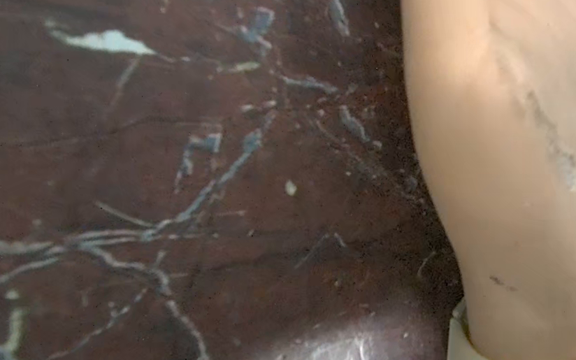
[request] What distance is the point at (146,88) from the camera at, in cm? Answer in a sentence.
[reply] Measured from the camera, the point at (146,88) is 10.9 centimetres away.
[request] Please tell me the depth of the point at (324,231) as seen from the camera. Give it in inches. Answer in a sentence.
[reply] The point at (324,231) appears at a camera distance of 4.9 inches.
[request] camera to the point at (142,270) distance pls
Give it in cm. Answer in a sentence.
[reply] The distance from the camera to the point at (142,270) is 11.3 centimetres.
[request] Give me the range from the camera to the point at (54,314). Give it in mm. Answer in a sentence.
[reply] The range from the camera to the point at (54,314) is 108 millimetres.
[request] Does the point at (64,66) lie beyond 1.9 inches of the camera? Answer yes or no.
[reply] Yes
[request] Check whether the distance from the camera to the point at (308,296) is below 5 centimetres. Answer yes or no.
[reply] No
